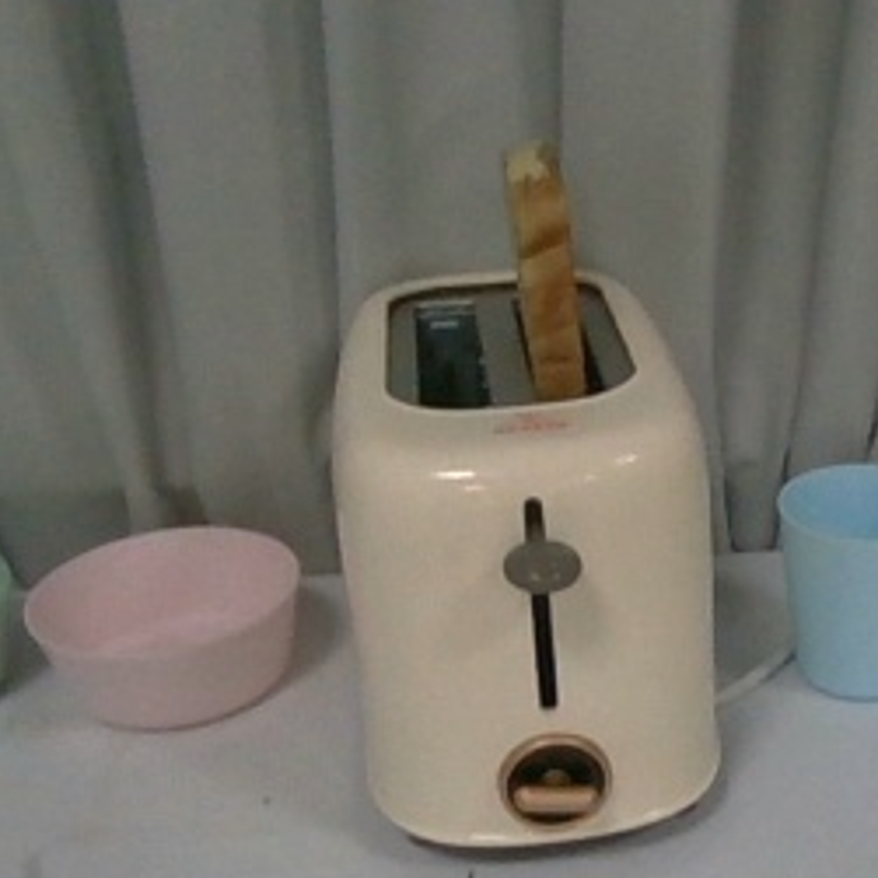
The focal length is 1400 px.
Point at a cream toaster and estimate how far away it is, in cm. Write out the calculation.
Position in the image: (526, 536)
Opposite edges: (342, 575), (712, 541)
Span in the image = sqrt((712 - 342)**2 + (575 - 541)**2) = 372 px
Real span ~ 12.8 cm
Depth = focal length * real span / span in the image = 1400 * 12.8 / 372 = 48.2 cm
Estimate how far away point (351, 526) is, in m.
0.470
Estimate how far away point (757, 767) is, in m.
0.571
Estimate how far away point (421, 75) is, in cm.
57.5
